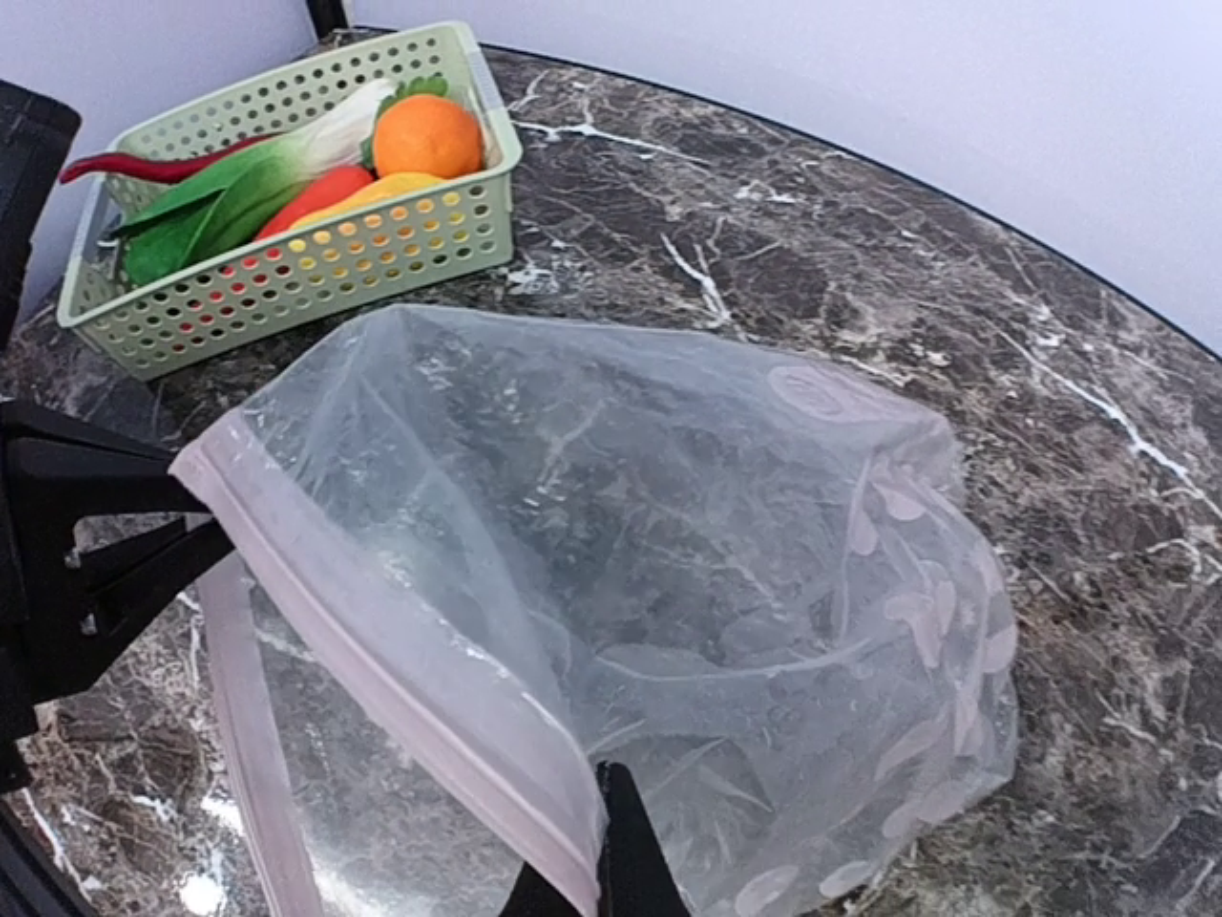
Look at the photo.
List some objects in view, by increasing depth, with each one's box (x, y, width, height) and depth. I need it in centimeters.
1. green plastic basket: [57, 23, 464, 355]; 33.8 cm
2. green leafy vegetable: [116, 78, 285, 209]; 34.3 cm
3. yellow fruit: [290, 172, 153, 57]; 35.1 cm
4. red chili pepper: [59, 134, 216, 49]; 35.7 cm
5. orange fruit: [372, 94, 111, 86]; 36.8 cm
6. red vegetable: [256, 166, 116, 75]; 38.2 cm
7. green leafy vegetable: [361, 75, 88, 95]; 40.8 cm

